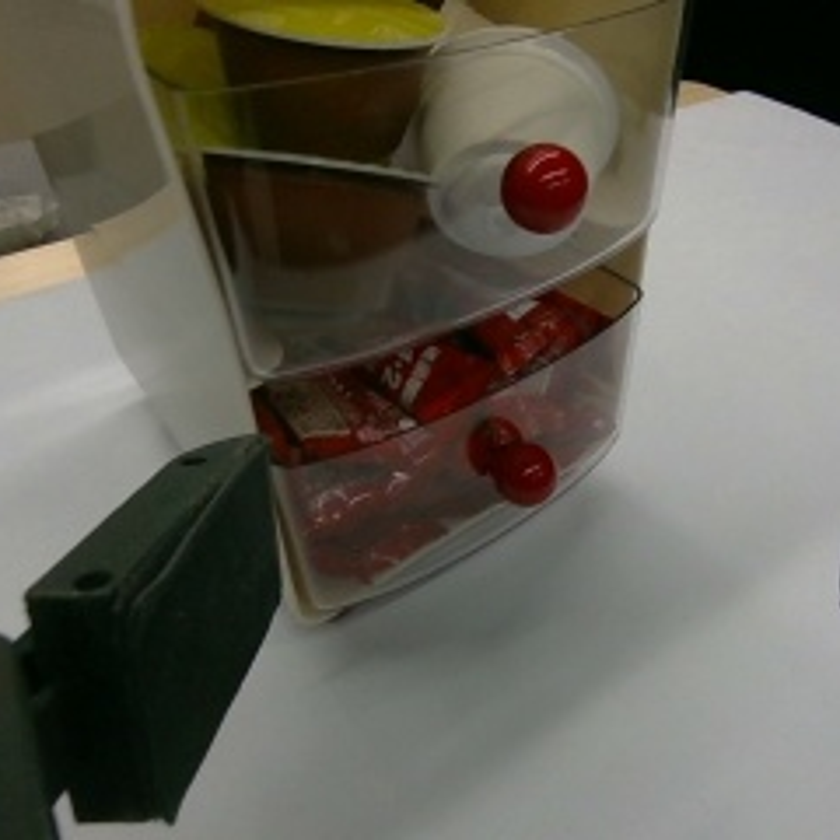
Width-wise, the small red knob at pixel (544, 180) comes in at 0.6 in.
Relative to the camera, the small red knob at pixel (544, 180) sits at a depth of 5.7 in.
